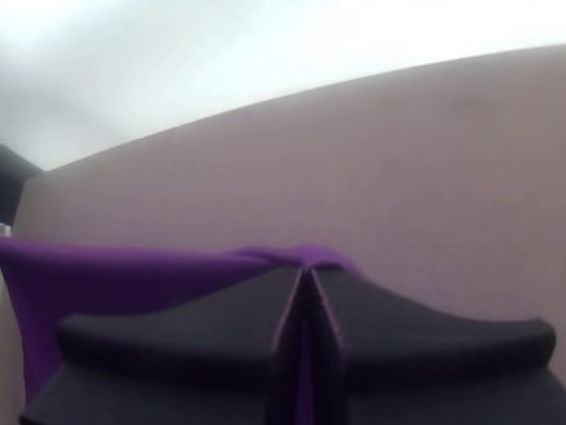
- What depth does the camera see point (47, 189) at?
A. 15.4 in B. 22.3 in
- B
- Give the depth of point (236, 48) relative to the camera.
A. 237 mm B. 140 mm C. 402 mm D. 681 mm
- C
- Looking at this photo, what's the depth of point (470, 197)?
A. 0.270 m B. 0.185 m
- B
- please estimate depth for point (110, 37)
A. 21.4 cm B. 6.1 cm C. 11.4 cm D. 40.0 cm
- D
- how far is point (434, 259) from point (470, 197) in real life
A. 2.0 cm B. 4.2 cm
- B
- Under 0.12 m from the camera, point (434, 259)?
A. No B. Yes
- A
